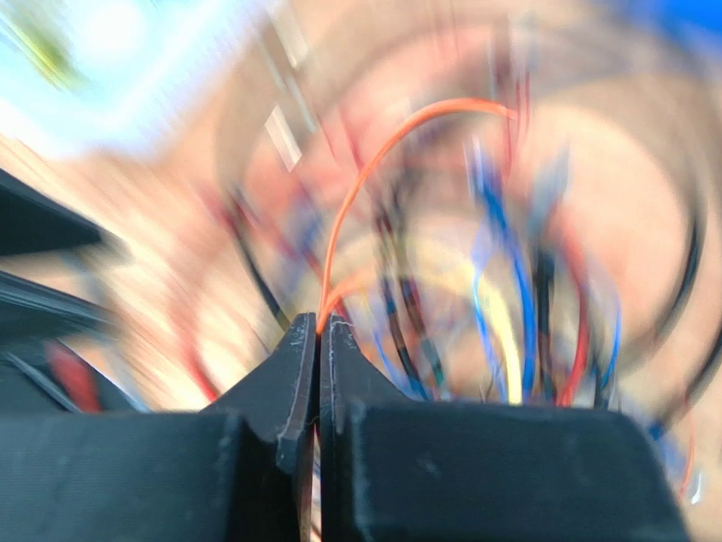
Tell me if the spot at pixel (406, 141) is farther away than the spot at pixel (483, 394). Reply YES or NO. -> YES
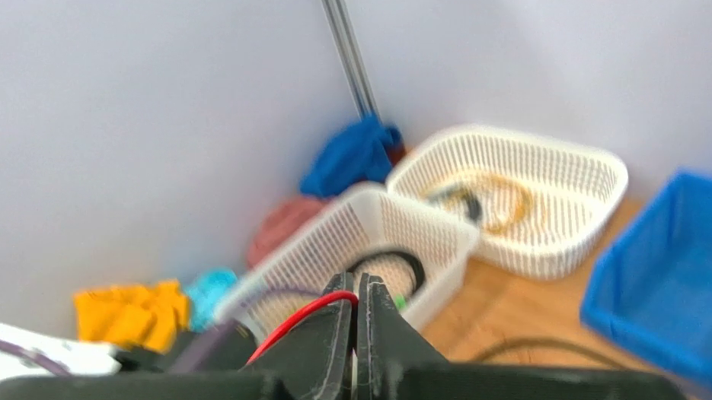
Tell me if the spot at pixel (648, 13) is farther away than the spot at pixel (453, 24). Reply YES or NO. -> NO
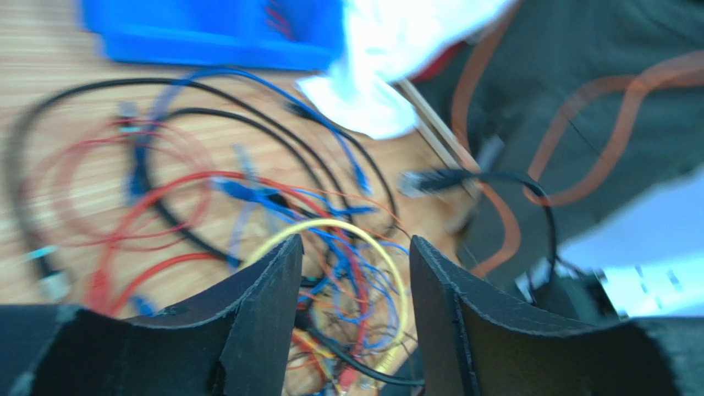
Tell me if the spot at pixel (455, 230) is farther away than the spot at pixel (138, 264). Reply YES or NO. -> YES
